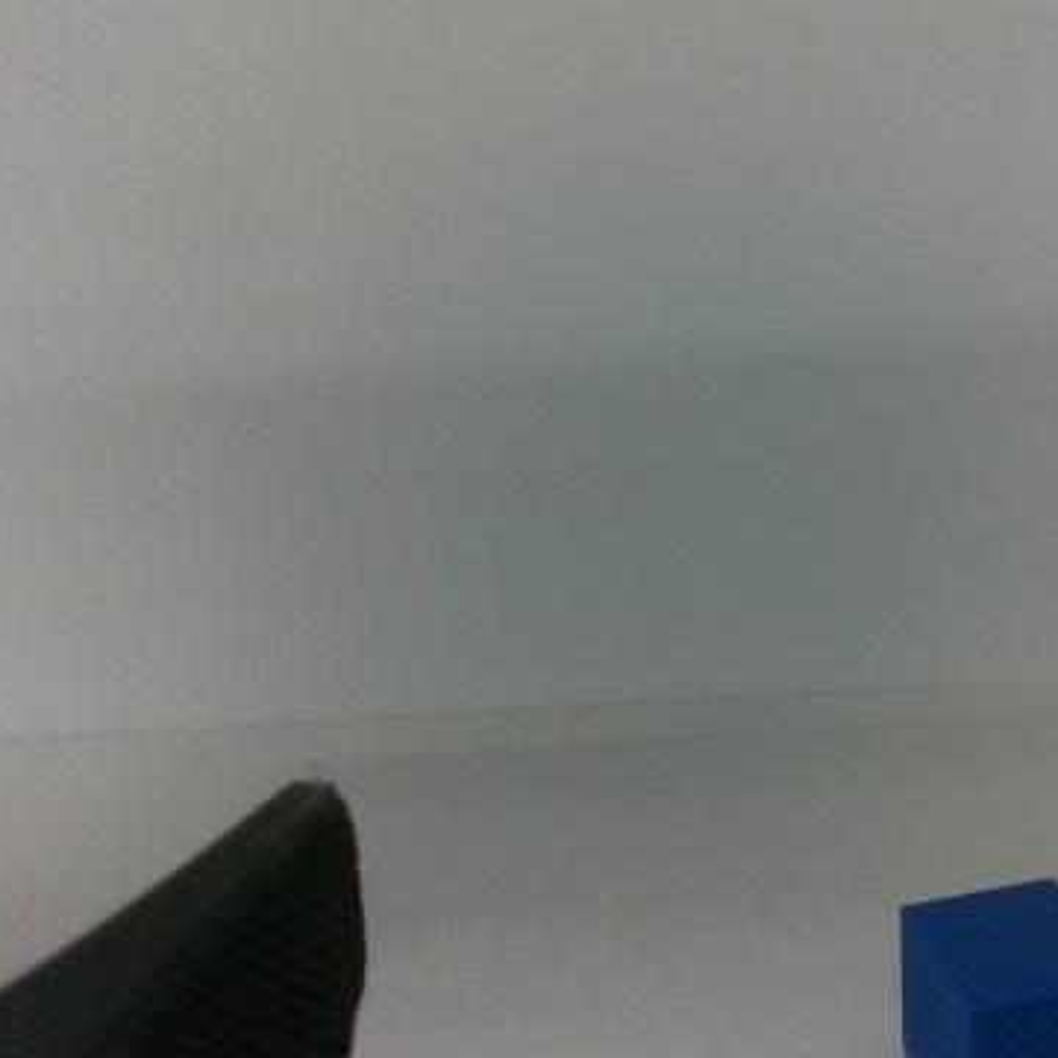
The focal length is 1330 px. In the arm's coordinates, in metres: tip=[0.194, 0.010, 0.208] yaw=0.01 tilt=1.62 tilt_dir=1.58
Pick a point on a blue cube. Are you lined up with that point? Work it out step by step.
Blue cube: pixel (1018, 971)
Where the gripper would land if lowered vertically: below the image
Error right in the image: about 0.073 m
Error up in the image: about 0.191 m
Image right, in the arm's axes = (cos(yaw), sin(yaw)) = (cos(0.01), sin(0.01)) = (1.000, 0.010)
Image up, in the arm's axes = (-sin(yaw), cos(yaw)) = (-0.010, 1.000)
Move = error right * image right + error up * image up = 0.073 * (1.000, 0.010) + 0.191 * (-0.010, 1.000) = (0.071, 0.192) m
New position = tip + move = (0.194, 0.010) + (0.071, 0.192) = (0.265, 0.202) m
Length of the move = sqrt(0.071^2 + 0.192^2) = 0.205 m
Lined up (within 0.02 m)? 0.205 >= 0.02, so no
